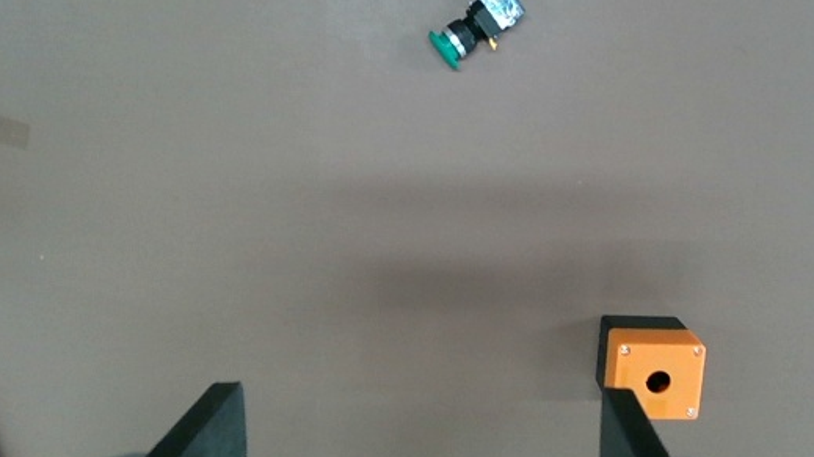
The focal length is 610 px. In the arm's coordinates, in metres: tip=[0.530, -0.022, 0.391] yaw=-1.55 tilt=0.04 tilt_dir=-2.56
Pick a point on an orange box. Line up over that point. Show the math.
Orange box: pixel (650, 357)
Going straight down, the gripper lands at: (443, 180)
Error right in the image ≈ 0.177 m
Error up in the image ≈ -0.149 m
Image right, in the arm's axes = (cos(yaw), sin(yaw)) = (cos(-1.55), sin(-1.55)) = (0.021, -1.000)
Image up, in the arm's axes = (-sin(yaw), cos(yaw)) = (1.000, 0.021)
Move = error right × image right + error up × image up = 0.177 × (0.021, -1.000) + (-0.149) × (1.000, 0.021) = (-0.145, -0.180) m
New position = tip + move = (0.530, -0.022) + (-0.145, -0.180) = (0.385, -0.202) m
Distance to move = √((-0.145)² + (-0.180)²) = 0.231 m
Lined up before moving (within 0.02 m)? 0.231 ≥ 0.02, so no
